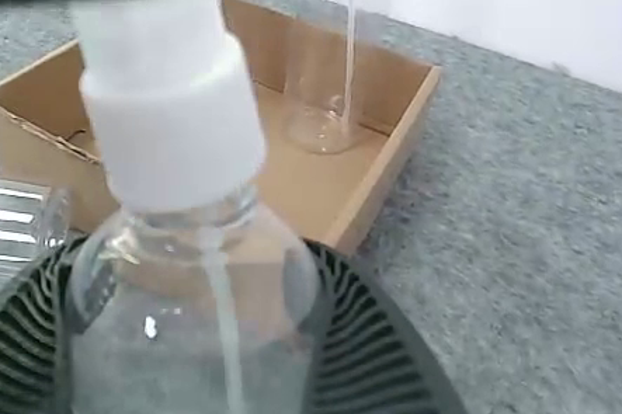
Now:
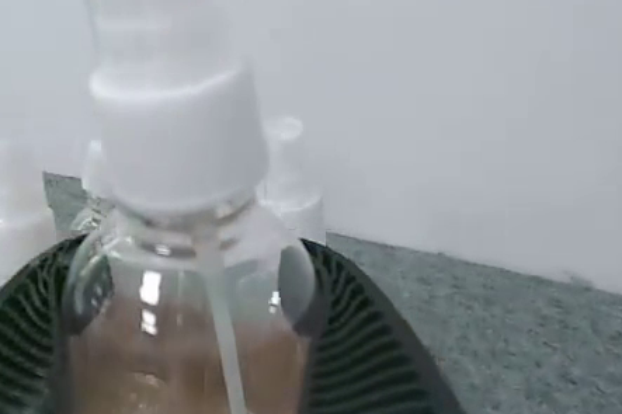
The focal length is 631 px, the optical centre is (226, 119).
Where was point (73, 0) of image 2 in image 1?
out of view
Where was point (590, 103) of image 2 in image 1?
out of view
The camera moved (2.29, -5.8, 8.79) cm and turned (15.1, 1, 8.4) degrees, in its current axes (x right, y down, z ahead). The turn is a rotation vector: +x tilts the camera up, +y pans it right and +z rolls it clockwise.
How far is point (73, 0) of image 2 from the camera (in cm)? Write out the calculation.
Same point in image 1: out of view, so can't triangulate
Depth ~ 46.8 cm
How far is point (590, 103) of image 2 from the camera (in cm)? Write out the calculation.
Same point in image 1: out of view, so can't triangulate
Depth ~ 36.0 cm
